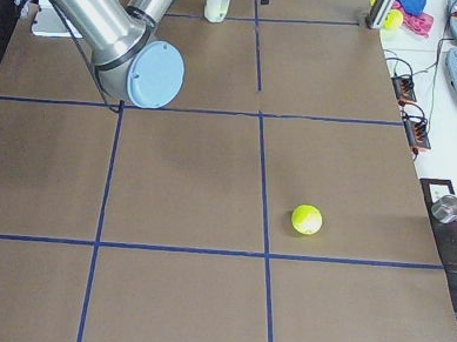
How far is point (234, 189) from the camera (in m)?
1.104
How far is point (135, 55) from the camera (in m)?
0.711
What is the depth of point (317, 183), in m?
1.116
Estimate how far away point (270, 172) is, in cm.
113.5
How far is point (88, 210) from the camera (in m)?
1.073
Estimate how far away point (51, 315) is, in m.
0.934
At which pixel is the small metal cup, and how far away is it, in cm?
(448, 207), 109.4 cm
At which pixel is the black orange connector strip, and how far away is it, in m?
(416, 129), 1.287 m
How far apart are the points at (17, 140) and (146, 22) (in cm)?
54.5
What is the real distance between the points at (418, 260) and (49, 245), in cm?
85.7
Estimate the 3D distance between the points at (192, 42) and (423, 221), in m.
0.824
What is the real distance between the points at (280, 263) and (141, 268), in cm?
31.8
